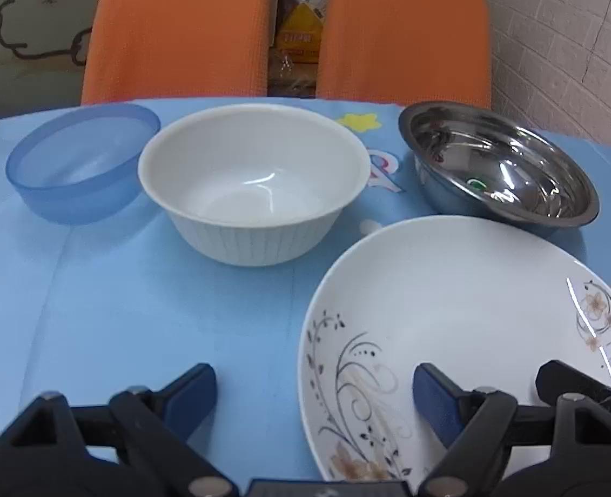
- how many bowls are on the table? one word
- Three
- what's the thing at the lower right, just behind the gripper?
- It's a white plate with a floral and vine pattern near its rim.
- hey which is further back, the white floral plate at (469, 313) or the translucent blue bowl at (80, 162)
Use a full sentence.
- Of the white floral plate at (469, 313) and the translucent blue bowl at (80, 162), the more remote from the camera is the translucent blue bowl.
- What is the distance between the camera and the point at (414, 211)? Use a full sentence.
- The range from the camera to the point at (414, 211) is 24.6 centimeters.
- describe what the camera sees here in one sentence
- Gripper fingers are in front of a table with a light blue cover holding three bowls and a patterned white plate, with orange chair backs behind it.
